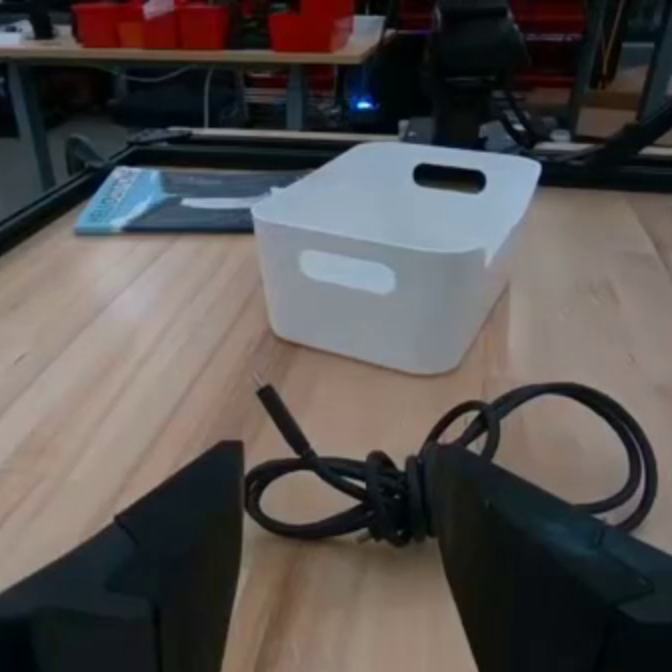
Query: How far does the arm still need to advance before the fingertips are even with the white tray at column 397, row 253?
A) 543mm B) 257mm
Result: B)
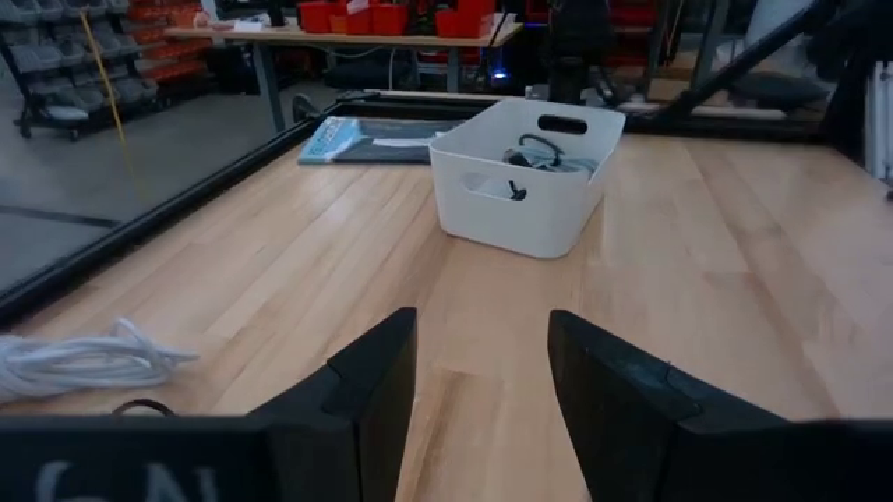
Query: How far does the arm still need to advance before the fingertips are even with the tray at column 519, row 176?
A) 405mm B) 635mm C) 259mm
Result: C)
